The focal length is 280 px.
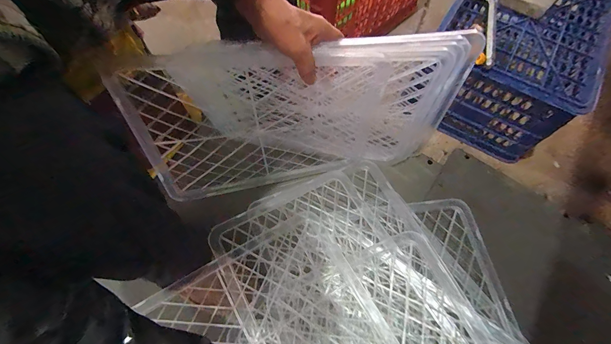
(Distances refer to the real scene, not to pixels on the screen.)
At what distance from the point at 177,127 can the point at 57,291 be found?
0.305 m

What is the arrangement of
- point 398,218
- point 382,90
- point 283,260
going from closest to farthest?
point 382,90 < point 283,260 < point 398,218

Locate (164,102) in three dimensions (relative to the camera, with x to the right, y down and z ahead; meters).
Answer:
(-0.227, -0.112, 0.442)

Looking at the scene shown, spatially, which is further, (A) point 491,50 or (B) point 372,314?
(A) point 491,50

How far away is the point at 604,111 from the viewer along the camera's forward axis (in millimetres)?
754

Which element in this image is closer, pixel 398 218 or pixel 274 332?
pixel 274 332

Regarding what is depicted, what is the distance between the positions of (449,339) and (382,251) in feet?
0.541

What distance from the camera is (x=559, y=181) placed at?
25.73 inches

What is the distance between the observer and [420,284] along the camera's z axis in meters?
0.485

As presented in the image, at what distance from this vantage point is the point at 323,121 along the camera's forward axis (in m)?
0.556

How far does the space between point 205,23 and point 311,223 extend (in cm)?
72.8

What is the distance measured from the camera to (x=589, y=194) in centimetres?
63.2

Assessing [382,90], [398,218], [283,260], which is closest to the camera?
[382,90]

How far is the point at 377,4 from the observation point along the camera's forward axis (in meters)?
0.748

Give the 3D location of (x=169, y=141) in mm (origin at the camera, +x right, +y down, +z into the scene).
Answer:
(-242, -54, 486)

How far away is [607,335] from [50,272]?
0.846m

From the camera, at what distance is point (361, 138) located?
1.936 feet

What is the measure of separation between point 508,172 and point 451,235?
0.781ft

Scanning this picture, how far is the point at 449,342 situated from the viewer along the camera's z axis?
0.435m

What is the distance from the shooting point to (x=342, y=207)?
0.576 metres

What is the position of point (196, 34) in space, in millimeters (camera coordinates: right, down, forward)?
(-348, -440, 882)

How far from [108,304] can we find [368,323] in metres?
0.378

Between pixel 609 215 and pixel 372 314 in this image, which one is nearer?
pixel 372 314
